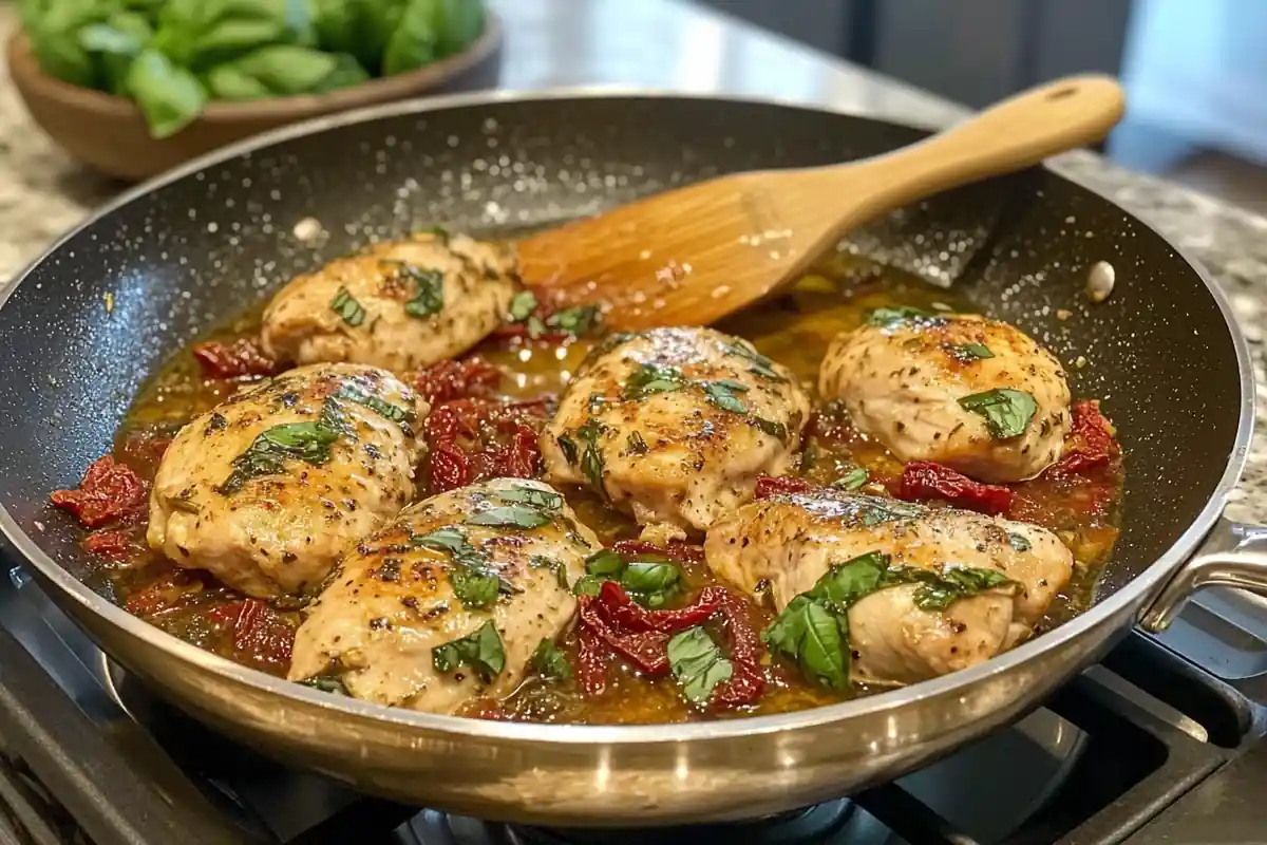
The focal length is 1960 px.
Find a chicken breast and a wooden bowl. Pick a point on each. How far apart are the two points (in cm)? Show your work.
Chicken breast: pixel (910, 552), depth ≈ 49.8 cm
Wooden bowl: pixel (221, 123), depth ≈ 70.5 cm
Difference across the image ≈ 26.0 cm
Depth difference = 70.5 − 49.8 = 20.7 cm
Straight-line distance = √(difference across the image² + depth difference²) = √(26.0² + 20.7²) = 33.2 cm
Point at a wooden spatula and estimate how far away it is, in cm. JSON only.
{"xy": [792, 213], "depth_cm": 65.2}
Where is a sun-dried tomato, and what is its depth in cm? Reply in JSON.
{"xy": [655, 618], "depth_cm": 51.3}
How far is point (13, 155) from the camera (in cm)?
79.7
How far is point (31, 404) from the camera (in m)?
0.576
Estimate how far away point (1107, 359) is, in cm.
62.0
